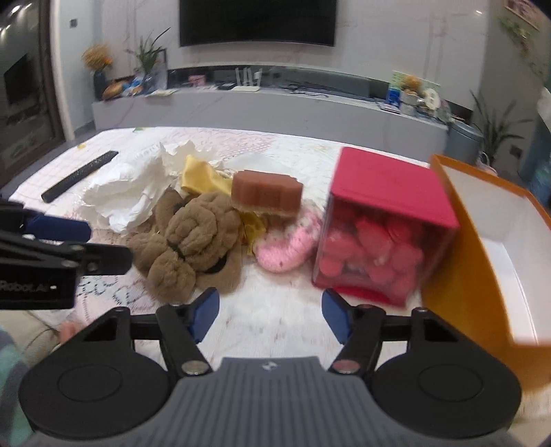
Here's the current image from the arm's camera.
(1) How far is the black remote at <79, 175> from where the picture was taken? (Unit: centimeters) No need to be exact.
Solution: 43
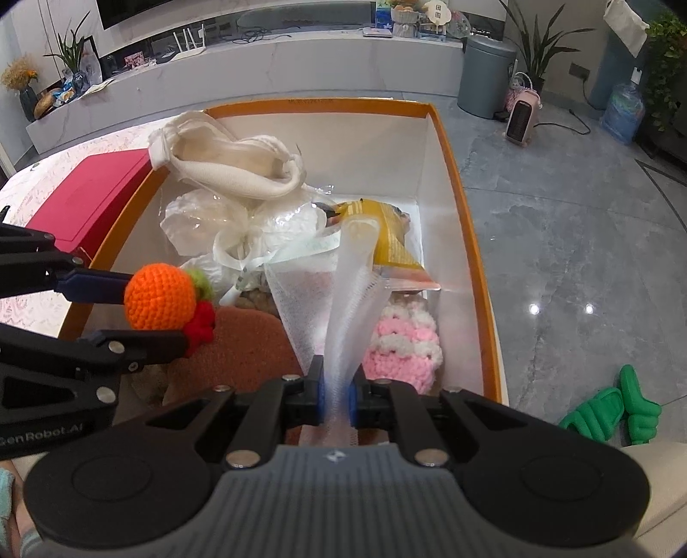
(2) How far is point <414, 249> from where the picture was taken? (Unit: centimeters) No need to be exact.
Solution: 28
